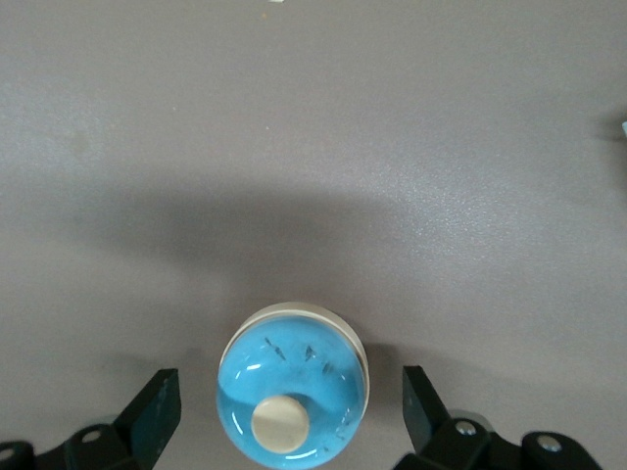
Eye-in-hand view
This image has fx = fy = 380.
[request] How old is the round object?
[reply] Can't tell from the photo.
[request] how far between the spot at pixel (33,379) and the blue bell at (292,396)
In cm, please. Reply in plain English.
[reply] It's about 13.0 cm.
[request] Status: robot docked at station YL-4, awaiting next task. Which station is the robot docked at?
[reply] Station YL-4
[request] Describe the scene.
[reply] A round, shiny blue object with a cream rim and a cream knob sits on a plain grey surface. Two black gripper fingers are open on either side of it. Soft shadows fall across the surface, and tiny parts of other things show at the top and right edges.
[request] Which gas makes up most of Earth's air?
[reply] Nitrogen
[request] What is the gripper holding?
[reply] It isn't holding anything; its fingers are open.
